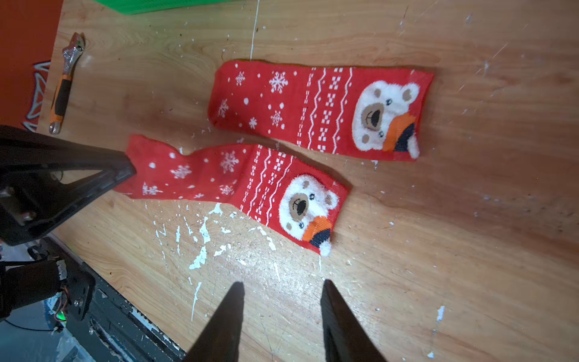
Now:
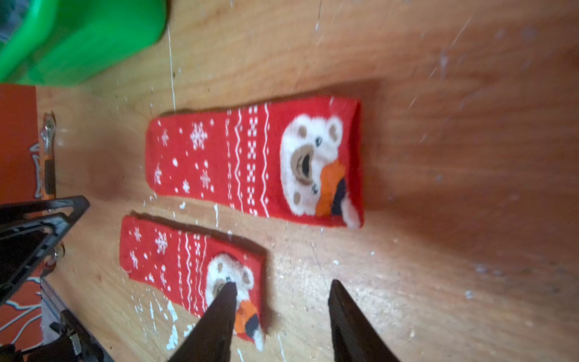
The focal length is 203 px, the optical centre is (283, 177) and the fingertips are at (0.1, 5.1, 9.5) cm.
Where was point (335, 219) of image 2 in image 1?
[397, 153]
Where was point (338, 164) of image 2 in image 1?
[408, 115]
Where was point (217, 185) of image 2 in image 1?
[288, 124]
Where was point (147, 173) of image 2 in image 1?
[209, 107]
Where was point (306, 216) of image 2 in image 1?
[373, 150]
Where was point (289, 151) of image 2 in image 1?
[363, 105]
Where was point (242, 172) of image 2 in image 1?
[318, 115]
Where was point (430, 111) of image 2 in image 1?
[471, 95]
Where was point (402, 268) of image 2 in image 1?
[433, 196]
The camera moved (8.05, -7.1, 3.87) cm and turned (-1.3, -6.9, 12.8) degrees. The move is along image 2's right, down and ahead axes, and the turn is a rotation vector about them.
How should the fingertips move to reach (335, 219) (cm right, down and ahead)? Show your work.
Match in image 1: (397, 153)
Lens distortion: small
Corrected for the turn = (397, 153) rotated by (1.3, 6.9, -12.8) degrees = (422, 117)
Disparity in y = 117 - 219 = -102 px
Pixels from centre = 117 - 177 = -60 px
Depth = (focal length · move down - pixels from centre · move ahead) / disparity = (203 · (-7.1) - (-60) · 3.87) / (-102) = (-1441.3 - (-232.2)) / (-102) = -1209.1 / (-102) = 11.9 cm
Right of the camera ≈ 3.1 cm
Down from the camera ≈ 2.3 cm
Offset = (right, down, depth) - fingertips = (3.1, 2.3, 11.9) - (0.1, 5.1, 9.5) = (3.0, -2.8, 2.4) cm
Between the fingers? no
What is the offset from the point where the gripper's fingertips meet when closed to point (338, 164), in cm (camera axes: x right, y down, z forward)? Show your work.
Match in image 1: (408, 115)
Lens distortion: small
Corrected for the turn = (408, 115) rotated by (1.3, 6.9, -12.8) degrees = (426, 73)
Disparity in y = 73 - 164 = -91 px
Pixels from centre = 73 - 177 = -104 px
Depth = (focal length · move down - pixels from centre · move ahead) / disparity = (203 · (-7.1) - (-104) · 3.87) / (-91) = (-1441.3 - (-402.48)) / (-91) = -1038.82 / (-91) = 11.4 cm
Right of the camera = (x - centre x) · depth / focal length = (338 - 283) · 11.4 / 203 = 3.1 cm
Down from the camera = (y - centre y) · depth / focal length = (164 - 177) · 11.4 / 203 = -0.7 cm
Offset = (right, down, depth) - fingertips = (3.1, -0.7, 11.4) - (0.1, 5.1, 9.5) = (3.0, -5.8, 1.9) cm
Between the fingers? no
